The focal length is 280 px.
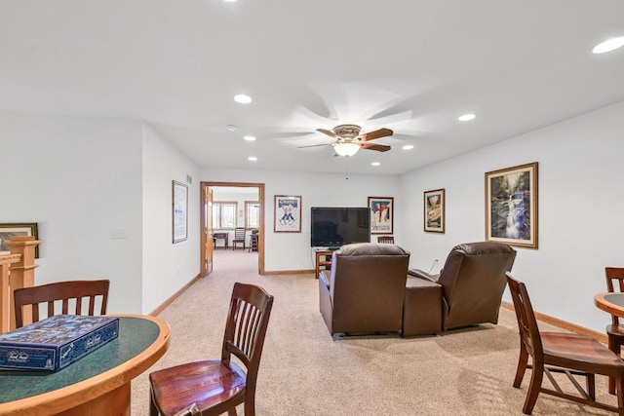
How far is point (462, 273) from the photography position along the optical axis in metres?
2.79

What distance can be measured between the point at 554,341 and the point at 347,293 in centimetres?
159

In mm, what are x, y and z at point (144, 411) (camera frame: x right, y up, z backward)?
(-1114, -1358, -1836)

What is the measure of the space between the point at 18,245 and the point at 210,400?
6.28 feet

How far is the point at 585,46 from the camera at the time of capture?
1853 millimetres

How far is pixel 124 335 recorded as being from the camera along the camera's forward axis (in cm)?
123

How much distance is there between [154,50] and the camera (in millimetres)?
1885

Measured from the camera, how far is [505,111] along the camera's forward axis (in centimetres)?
295

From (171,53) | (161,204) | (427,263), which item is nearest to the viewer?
(171,53)

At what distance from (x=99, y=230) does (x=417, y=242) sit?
5.77 m

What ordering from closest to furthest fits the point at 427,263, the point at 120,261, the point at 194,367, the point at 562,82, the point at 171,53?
the point at 194,367 → the point at 171,53 → the point at 562,82 → the point at 120,261 → the point at 427,263

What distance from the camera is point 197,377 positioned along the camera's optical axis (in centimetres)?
143

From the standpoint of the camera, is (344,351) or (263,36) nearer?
(263,36)

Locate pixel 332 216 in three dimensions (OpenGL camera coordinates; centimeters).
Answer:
(48, -20, -627)

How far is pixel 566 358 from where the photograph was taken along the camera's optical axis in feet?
5.52

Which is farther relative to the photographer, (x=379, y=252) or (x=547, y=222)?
(x=547, y=222)

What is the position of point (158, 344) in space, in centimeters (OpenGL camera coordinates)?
(-64, -57, -115)

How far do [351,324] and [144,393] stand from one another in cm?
186

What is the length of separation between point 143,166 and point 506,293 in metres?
5.16

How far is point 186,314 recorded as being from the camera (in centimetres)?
369

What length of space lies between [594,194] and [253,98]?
3.72 m

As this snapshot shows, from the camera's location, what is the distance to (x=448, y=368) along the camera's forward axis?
2.36 m

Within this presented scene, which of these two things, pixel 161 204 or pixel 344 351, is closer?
pixel 344 351
